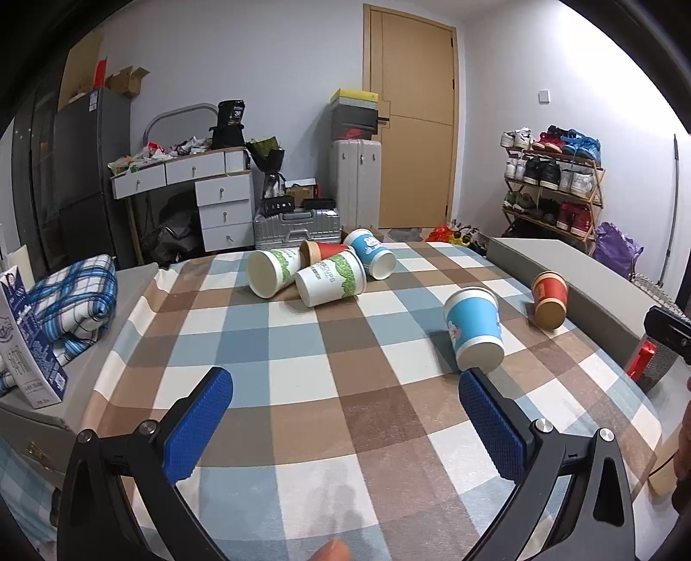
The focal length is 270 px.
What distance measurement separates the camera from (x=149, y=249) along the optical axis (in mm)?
1487

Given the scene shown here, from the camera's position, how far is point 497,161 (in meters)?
1.696

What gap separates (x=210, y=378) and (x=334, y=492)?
0.133 metres

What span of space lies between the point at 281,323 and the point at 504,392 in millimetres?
284

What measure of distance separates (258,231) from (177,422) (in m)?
1.424

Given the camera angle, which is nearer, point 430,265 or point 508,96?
point 430,265

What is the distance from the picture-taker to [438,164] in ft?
6.905

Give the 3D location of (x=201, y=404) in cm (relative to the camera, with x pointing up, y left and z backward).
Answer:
(-4.1, 5.3, -8.2)

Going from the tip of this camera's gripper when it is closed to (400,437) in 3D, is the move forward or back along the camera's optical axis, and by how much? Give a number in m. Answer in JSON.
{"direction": "forward", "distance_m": 0.069}

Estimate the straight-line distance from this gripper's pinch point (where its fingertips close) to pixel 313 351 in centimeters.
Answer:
17.3

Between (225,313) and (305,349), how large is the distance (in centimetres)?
14.5

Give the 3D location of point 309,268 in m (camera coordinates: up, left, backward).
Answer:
(0.037, 0.049, -0.362)

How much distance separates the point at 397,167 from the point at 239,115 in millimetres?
1351

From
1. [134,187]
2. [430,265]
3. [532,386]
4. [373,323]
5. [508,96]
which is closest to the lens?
[532,386]

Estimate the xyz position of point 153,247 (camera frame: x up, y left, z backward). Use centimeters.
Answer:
(33.0, 132.4, -147.9)

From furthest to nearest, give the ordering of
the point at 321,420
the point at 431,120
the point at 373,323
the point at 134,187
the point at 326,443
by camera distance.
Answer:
the point at 431,120 > the point at 134,187 > the point at 373,323 > the point at 321,420 > the point at 326,443

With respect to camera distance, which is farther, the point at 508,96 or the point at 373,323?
the point at 508,96

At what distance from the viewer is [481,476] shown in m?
0.157

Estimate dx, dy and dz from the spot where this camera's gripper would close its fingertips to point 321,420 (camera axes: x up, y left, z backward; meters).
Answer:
(-0.075, 0.021, -0.084)

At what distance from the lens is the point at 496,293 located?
42.7 centimetres

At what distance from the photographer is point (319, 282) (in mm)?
351

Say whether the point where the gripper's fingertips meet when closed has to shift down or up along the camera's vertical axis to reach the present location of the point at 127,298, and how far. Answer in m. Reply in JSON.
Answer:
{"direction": "up", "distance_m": 0.029}

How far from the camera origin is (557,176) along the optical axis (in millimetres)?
993

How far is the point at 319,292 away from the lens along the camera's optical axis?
1.162 feet

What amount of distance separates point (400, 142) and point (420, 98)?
48.4 cm

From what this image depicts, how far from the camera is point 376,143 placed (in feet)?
4.836
